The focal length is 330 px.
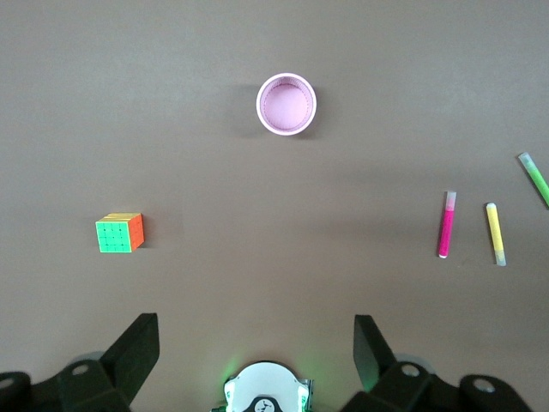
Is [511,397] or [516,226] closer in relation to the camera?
[511,397]

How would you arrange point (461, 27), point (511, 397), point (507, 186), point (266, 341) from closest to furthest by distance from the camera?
point (511, 397)
point (461, 27)
point (507, 186)
point (266, 341)

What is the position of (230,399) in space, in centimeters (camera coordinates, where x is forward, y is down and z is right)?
(71.5, 41.1, -10.1)

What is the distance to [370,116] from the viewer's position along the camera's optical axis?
58.9cm

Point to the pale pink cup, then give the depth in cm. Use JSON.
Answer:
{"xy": [287, 105], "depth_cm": 57.6}

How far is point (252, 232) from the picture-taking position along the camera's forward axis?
2.138 feet

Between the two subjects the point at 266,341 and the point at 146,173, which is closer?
the point at 146,173

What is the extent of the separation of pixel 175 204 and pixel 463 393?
60.3 centimetres

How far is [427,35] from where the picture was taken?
1.809ft

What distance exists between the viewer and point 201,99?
58.8 cm

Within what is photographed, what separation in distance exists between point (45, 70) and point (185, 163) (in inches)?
11.38

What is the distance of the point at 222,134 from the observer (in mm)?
604

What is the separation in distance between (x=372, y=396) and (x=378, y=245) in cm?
59.5

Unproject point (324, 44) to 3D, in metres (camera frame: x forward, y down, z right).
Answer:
(0.560, -0.280, 0.081)

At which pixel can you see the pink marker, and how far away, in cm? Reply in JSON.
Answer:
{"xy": [446, 224], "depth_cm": 63.1}

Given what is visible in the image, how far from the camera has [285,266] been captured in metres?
0.669

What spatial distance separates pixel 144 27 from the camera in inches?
21.99

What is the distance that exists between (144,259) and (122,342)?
0.591 m

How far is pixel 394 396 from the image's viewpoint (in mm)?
91
